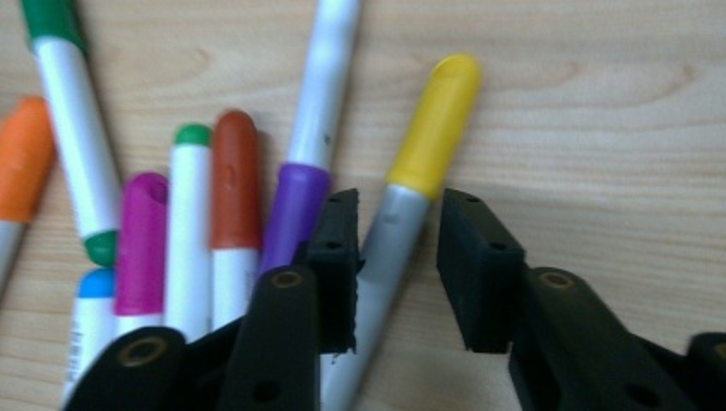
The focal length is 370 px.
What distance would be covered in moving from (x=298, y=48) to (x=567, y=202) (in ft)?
0.353

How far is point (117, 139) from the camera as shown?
14.5 cm

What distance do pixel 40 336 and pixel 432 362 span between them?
142 mm

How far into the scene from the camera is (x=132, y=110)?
0.146 metres

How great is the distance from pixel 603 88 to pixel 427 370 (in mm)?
106

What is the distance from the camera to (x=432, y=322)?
11.5 centimetres

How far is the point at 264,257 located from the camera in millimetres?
113

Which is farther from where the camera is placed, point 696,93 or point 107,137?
point 107,137

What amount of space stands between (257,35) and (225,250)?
0.085 m

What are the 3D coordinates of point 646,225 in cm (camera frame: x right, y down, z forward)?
(8.5, 0.6, 11.0)

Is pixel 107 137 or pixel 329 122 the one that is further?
pixel 107 137

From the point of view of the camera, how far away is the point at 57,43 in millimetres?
140

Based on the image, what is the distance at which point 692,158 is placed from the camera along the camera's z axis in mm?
111

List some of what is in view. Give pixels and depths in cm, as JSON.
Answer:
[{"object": "purple-capped marker", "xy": [303, 163], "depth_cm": 11.4}, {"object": "yellow-capped marker", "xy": [408, 196], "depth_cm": 11.0}]

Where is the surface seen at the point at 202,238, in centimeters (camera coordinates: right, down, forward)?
(-5.1, 1.1, 11.9)

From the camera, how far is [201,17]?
148mm

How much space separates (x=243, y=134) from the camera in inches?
4.81
